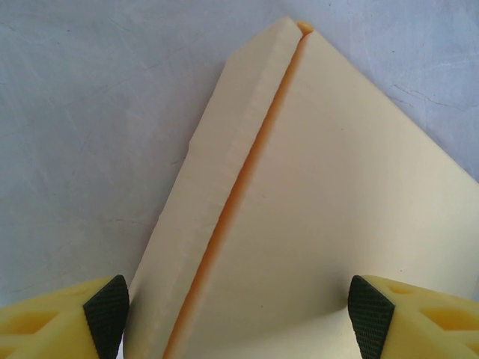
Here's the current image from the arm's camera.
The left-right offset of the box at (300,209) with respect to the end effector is 18 mm right.
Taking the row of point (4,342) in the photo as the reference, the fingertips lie above it.
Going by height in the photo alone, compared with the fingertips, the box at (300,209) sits higher.
